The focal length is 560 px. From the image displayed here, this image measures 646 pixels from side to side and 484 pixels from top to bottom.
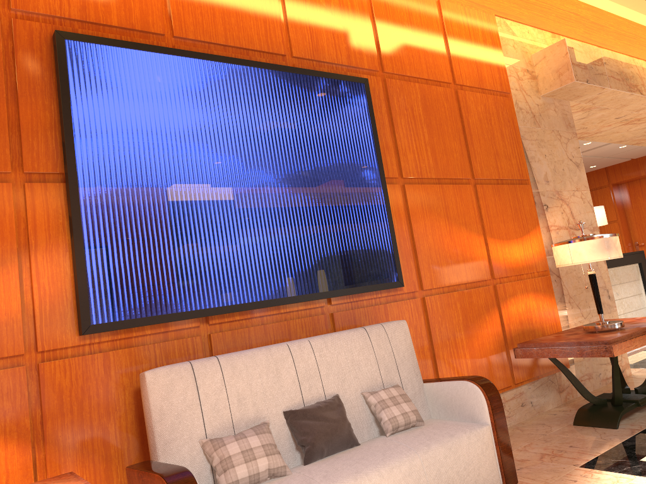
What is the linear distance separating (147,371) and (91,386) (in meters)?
0.29

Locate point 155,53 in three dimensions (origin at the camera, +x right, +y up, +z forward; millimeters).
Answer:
(-888, 880, 2964)

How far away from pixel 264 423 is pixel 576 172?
4249 mm

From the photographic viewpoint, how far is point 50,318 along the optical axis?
2456 millimetres

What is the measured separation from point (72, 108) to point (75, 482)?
1631 mm

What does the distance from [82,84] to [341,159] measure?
158 centimetres

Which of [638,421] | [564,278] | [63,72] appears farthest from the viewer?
[564,278]

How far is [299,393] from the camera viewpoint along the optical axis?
275 cm

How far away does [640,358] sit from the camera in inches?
237

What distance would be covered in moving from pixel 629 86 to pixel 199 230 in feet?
16.4

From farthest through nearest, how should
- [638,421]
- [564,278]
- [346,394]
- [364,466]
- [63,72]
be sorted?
1. [564,278]
2. [638,421]
3. [346,394]
4. [63,72]
5. [364,466]

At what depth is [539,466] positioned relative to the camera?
321cm

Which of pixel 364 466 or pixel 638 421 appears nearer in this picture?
pixel 364 466

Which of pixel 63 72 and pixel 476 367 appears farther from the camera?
pixel 476 367

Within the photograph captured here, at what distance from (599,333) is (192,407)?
2.91 metres

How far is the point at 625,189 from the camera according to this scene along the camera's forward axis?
12.3m

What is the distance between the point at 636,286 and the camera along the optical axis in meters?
8.99

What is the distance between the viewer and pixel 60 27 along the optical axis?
275cm

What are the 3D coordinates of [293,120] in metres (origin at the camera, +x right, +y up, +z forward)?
(-0.18, 0.61, 3.41)

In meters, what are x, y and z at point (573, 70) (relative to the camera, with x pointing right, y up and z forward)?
(2.30, 1.37, 5.13)

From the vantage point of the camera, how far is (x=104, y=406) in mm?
2508

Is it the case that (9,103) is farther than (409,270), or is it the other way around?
(409,270)

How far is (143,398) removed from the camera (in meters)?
2.42
